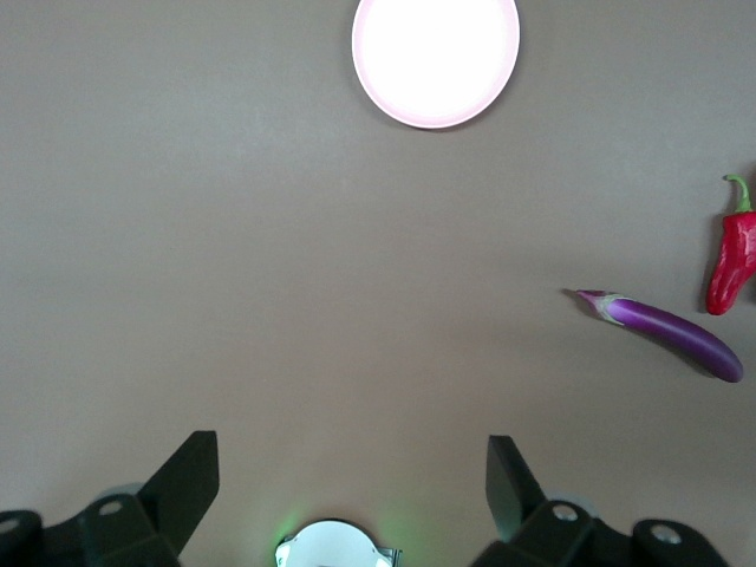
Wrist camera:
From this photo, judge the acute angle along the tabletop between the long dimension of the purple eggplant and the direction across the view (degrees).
26°.
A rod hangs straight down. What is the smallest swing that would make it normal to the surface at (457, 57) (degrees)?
3°.
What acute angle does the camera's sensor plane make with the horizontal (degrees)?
13°.
